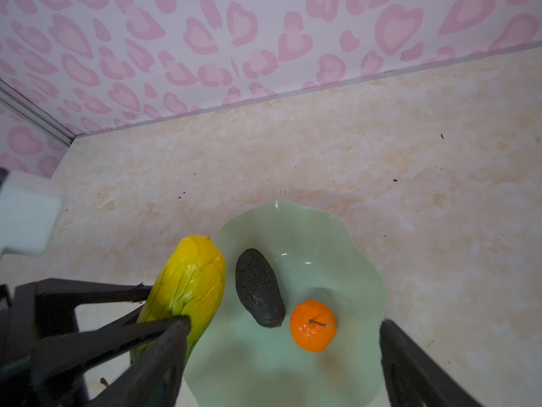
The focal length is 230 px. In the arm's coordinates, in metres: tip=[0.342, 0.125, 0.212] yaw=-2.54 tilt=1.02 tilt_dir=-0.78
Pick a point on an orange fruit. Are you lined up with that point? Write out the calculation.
Orange fruit: at (313, 327)
Spot straight below the gripper: (327, 339)
Gap right in the picture: about -0.012 m
Gap up in the picture: about 0.011 m
Picture right, in the arm's axes = (cos(yaw), sin(yaw)) = (cos(-2.54), sin(-2.54)) = (-0.824, -0.566)
Picture up, in the arm's axes = (-sin(yaw), cos(yaw)) = (0.566, -0.824)
Move = gap right * picture right + gap up * picture up = -0.012 * (-0.824, -0.566) + 0.011 * (0.566, -0.824) = (0.016, -0.002) m
Target = tip + move = (0.342, 0.125) + (0.016, -0.002) = (0.358, 0.123) m
Distance to move = sqrt(0.016^2 + (-0.002)^2) = 0.016 m
Lined up (within 0.02 m)? 0.016 < 0.02, so yes
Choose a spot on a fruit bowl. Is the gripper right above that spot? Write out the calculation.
Fruit bowl: at (247, 366)
Spot straight below the gripper: (327, 339)
Gap right in the picture: about -0.097 m
Gap up in the picture: about -0.024 m
Picture right, in the arm's axes = (cos(yaw), sin(yaw)) = (cos(-2.54), sin(-2.54)) = (-0.824, -0.566)
Picture up, in the arm's axes = (-sin(yaw), cos(yaw)) = (0.566, -0.824)
Move = gap right * picture right + gap up * picture up = -0.097 * (-0.824, -0.566) + (-0.024) * (0.566, -0.824) = (0.066, 0.075) m
Target = tip + move = (0.342, 0.125) + (0.066, 0.075) = (0.408, 0.200) m
Distance to move = sqrt(0.066^2 + 0.075^2) = 0.100 m
Lined up (within 0.02 m)? 0.100 >= 0.02, so no
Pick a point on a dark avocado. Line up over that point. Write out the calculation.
Dark avocado: at (256, 286)
Spot straight below the gripper: (327, 339)
Gap right in the picture: about -0.074 m
Gap up in the picture: about 0.052 m
Picture right, in the arm's axes = (cos(yaw), sin(yaw)) = (cos(-2.54), sin(-2.54)) = (-0.824, -0.566)
Picture up, in the arm's axes = (-sin(yaw), cos(yaw)) = (0.566, -0.824)
Move = gap right * picture right + gap up * picture up = -0.074 * (-0.824, -0.566) + 0.052 * (0.566, -0.824) = (0.090, -0.001) m
Target = tip + move = (0.342, 0.125) + (0.090, -0.001) = (0.432, 0.124) m
Distance to move = sqrt(0.090^2 + (-0.001)^2) = 0.090 m
Already lined up (within 0.02 m)? 0.090 >= 0.02, so no
